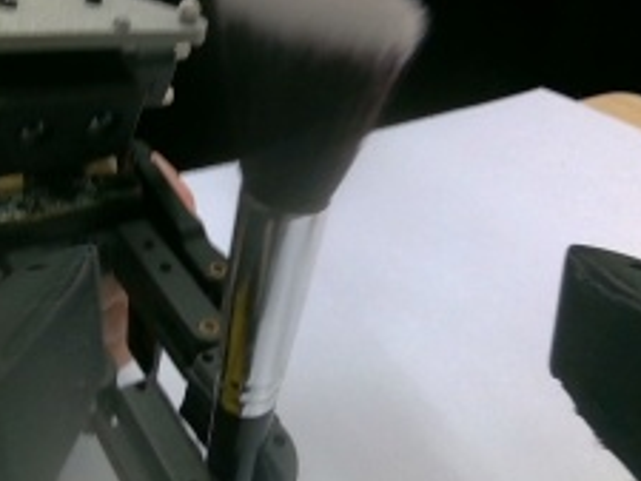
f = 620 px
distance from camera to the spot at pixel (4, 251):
165 millimeters
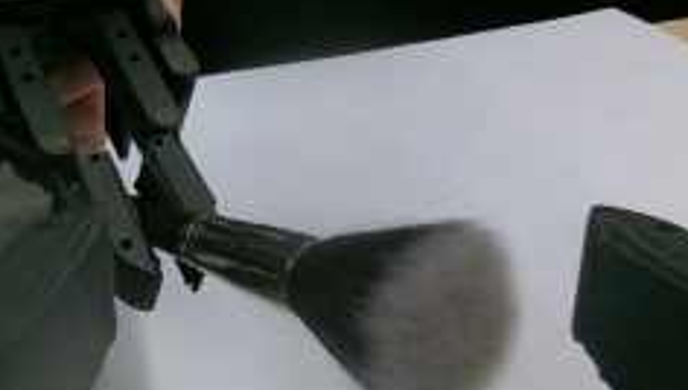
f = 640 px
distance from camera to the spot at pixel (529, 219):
370 millimeters
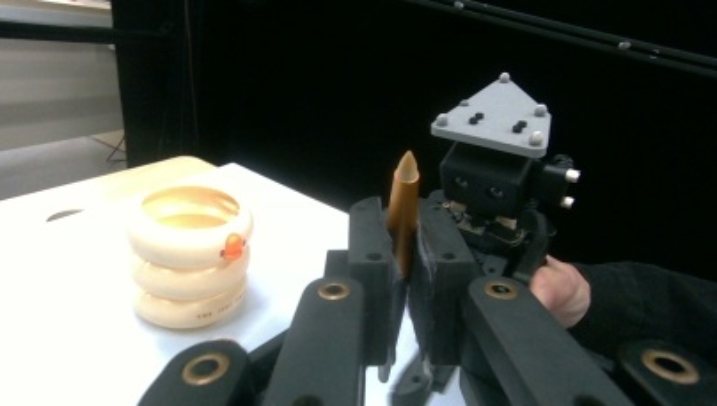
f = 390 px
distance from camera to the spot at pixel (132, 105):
1292 millimeters
